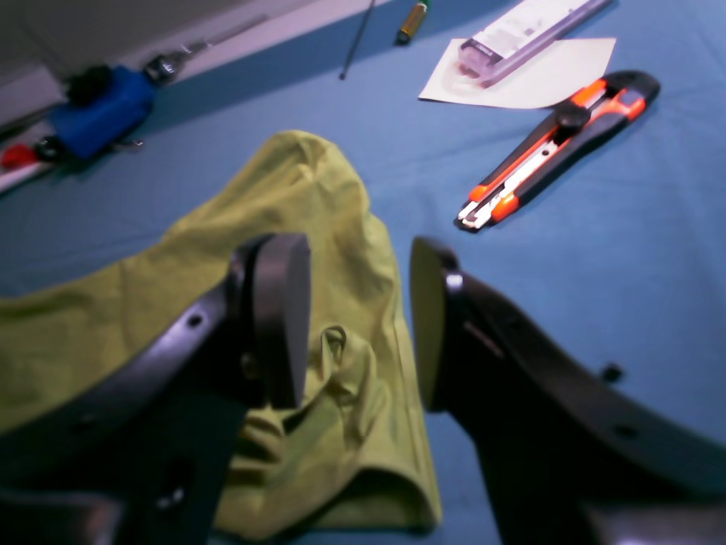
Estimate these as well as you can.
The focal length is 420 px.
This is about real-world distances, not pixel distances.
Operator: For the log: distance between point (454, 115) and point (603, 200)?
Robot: The direct distance between point (454, 115) and point (603, 200) works out to 128 mm.
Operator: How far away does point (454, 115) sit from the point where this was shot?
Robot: From where the picture was taken, point (454, 115) is about 322 mm away.
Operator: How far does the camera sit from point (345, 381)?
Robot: Point (345, 381) is at a depth of 244 mm.
